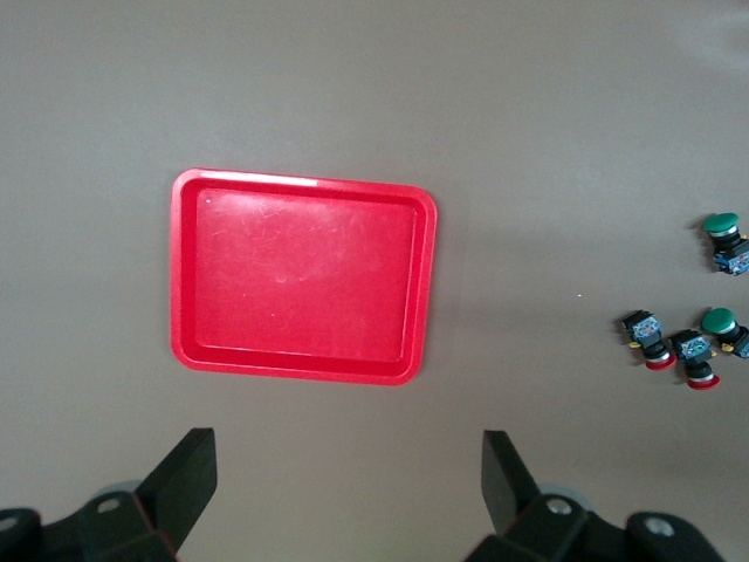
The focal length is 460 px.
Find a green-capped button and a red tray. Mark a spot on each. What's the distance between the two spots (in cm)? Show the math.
Green-capped button: at (719, 319), depth ~ 61.0 cm
Red tray: at (302, 274), depth ~ 60.9 cm
Gap across the image ~ 56.7 cm
Depth gap = 61.0 - 60.9 = 0.1 cm
Straight-line distance = sqrt(gap across the image**2 + depth gap**2) = sqrt(56.7**2 + 0.1**2) = 56.7 cm
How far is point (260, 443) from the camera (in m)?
0.656
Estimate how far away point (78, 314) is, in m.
0.613
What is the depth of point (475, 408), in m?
0.652
